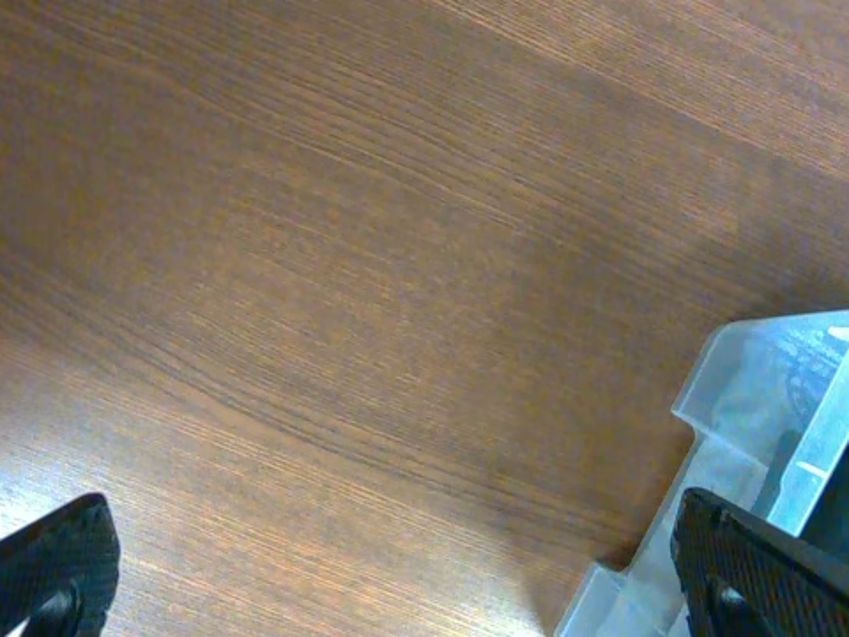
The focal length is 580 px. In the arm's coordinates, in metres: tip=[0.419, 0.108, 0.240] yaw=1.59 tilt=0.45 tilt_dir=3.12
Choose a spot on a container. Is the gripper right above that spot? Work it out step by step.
Container: pixel (793, 372)
Spot straight below the gripper: (390, 372)
Gap right in the picture ≈ 0.192 m
Gap up in the picture ≈ 0.008 m
Picture right, in the arm's axes = (cos(yaw), sin(yaw)) = (cos(1.59), sin(1.59)) = (-0.019, 1.000)
Picture up, in the arm's axes = (-sin(yaw), cos(yaw)) = (-1.000, -0.019)
Move = gap right × picture right + gap up × picture up = 0.192 × (-0.019, 1.000) + 0.008 × (-1.000, -0.019) = (-0.012, 0.192) m
New position = tip + move = (0.419, 0.108) + (-0.012, 0.192) = (0.407, 0.300) m
Distance to move = √((-0.012)² + 0.192²) = 0.192 m
Lined up (within 0.02 m)? 0.192 ≥ 0.02, so no
